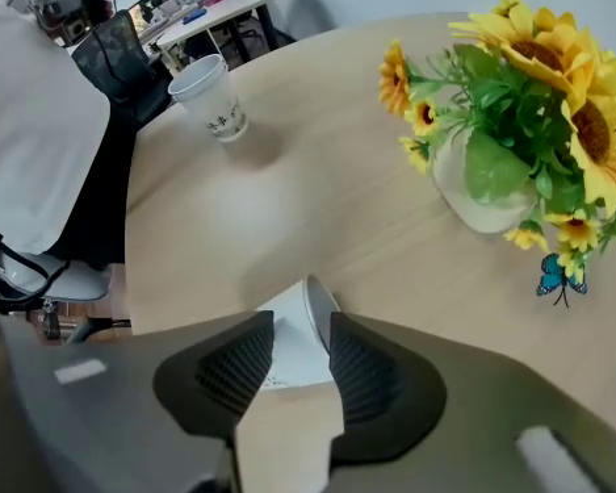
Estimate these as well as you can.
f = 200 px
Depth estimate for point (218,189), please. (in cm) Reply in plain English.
In camera coordinates, point (218,189) has a depth of 22.9 centimetres.
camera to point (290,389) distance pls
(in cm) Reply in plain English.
The distance from the camera to point (290,389) is 16.8 centimetres.
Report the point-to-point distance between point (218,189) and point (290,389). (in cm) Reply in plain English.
Going straight from point (218,189) to point (290,389) covers 23.5 centimetres.
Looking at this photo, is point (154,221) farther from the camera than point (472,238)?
Yes
